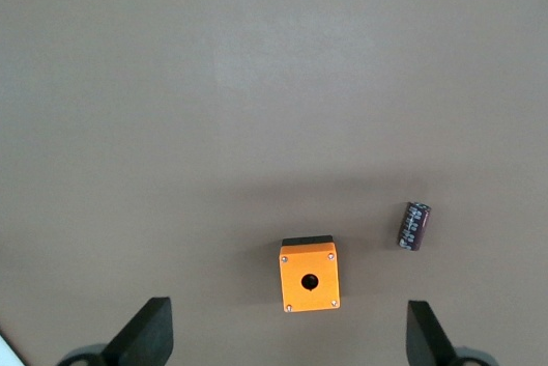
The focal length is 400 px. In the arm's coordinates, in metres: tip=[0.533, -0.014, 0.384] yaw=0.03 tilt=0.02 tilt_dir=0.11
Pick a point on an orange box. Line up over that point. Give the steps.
Orange box: at (308, 274)
Spot straight below the gripper: (302, 175)
Offset right in the image ≈ 0.005 m
Offset up in the image ≈ -0.121 m
Image right, in the arm's axes = (cos(yaw), sin(yaw)) = (cos(0.03), sin(0.03)) = (1.000, 0.030)
Image up, in the arm's axes = (-sin(yaw), cos(yaw)) = (-0.030, 1.000)
Move = offset right × image right + offset up × image up = 0.005 × (1.000, 0.030) + (-0.121) × (-0.030, 1.000) = (0.009, -0.121) m
Goal = tip + move = (0.533, -0.014) + (0.009, -0.121) = (0.542, -0.135) m
Length of the move = √(0.009² + (-0.121)²) = 0.121 m
Already lined up (within 0.02 m)? 0.121 ≥ 0.02, so no
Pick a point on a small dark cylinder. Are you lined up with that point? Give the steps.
Small dark cylinder: at (414, 224)
Spot straight below the gripper: (302, 175)
Offset right in the image ≈ 0.150 m
Offset up in the image ≈ -0.067 m
Image right, in the arm's axes = (cos(yaw), sin(yaw)) = (cos(0.03), sin(0.03)) = (1.000, 0.030)
Image up, in the arm's axes = (-sin(yaw), cos(yaw)) = (-0.030, 1.000)
Move = offset right × image right + offset up × image up = 0.150 × (1.000, 0.030) + (-0.067) × (-0.030, 1.000) = (0.152, -0.062) m
Goal = tip + move = (0.533, -0.014) + (0.152, -0.062) = (0.685, -0.076) m
Length of the move = √(0.152² + (-0.062)²) = 0.164 m
Lined up (within 0.02 m)? 0.164 ≥ 0.02, so no
